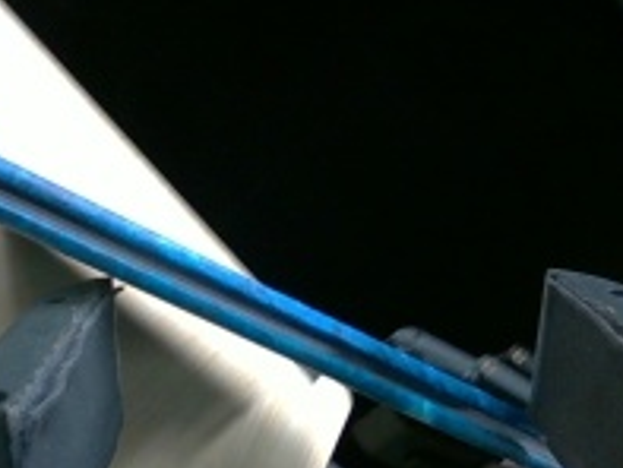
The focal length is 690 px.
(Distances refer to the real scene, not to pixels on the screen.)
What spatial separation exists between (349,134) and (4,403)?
2.183 feet

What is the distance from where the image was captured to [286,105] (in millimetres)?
716

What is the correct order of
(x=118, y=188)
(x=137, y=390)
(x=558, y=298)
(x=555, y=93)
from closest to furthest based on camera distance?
(x=558, y=298), (x=137, y=390), (x=118, y=188), (x=555, y=93)

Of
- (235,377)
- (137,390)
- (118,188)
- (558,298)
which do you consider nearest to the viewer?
(558,298)

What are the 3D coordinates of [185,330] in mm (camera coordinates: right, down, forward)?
(-78, 60, 417)

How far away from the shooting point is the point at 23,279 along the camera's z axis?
33.8 centimetres

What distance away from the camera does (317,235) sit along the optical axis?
752 millimetres

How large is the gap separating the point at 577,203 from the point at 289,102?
308 millimetres

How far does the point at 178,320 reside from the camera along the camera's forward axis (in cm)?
41.7

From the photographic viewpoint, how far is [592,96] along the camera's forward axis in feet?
2.220

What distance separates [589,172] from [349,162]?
0.237 meters

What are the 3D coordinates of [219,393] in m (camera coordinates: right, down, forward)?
(-0.054, 0.094, 0.398)

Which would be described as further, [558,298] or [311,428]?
[311,428]

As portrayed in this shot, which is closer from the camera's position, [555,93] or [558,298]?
[558,298]

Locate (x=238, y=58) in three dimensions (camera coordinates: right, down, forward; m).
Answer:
(-0.075, -0.179, 0.710)

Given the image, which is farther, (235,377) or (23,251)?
(235,377)

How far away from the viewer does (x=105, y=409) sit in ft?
0.304

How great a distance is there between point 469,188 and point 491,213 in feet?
0.116

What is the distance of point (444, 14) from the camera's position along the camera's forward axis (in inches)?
26.52

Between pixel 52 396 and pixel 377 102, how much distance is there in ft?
2.148

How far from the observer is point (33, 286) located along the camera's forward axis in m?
0.340

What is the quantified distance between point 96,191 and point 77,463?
382mm

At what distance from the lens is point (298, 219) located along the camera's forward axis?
2.461ft
